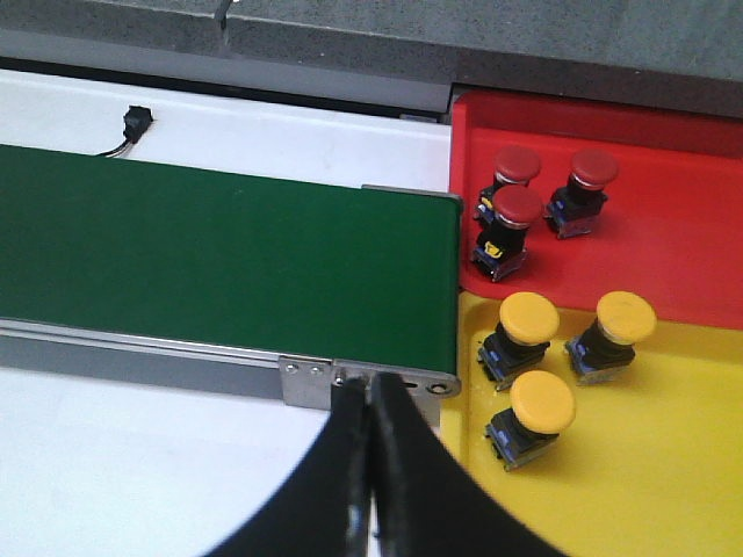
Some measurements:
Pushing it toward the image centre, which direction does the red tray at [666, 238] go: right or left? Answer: Left
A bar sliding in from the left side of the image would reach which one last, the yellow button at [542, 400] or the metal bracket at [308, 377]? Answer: The yellow button
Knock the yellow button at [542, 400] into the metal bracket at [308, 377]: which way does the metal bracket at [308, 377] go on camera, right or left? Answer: Left
